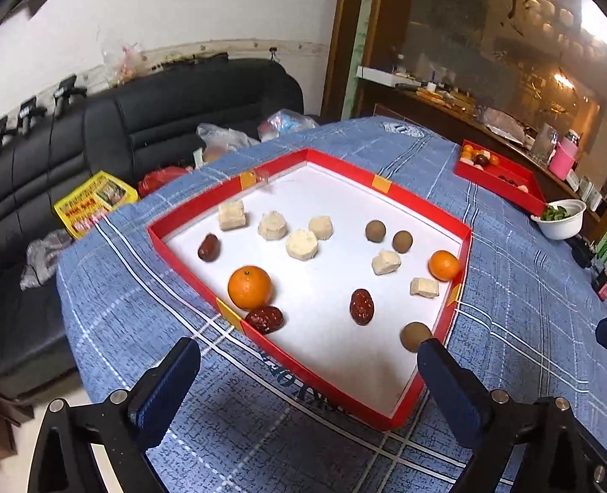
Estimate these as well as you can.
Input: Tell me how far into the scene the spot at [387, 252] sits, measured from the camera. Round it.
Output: 22 centimeters
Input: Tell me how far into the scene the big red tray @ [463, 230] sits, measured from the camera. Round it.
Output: 28 centimeters
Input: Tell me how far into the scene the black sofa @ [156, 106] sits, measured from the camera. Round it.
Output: 81 centimeters
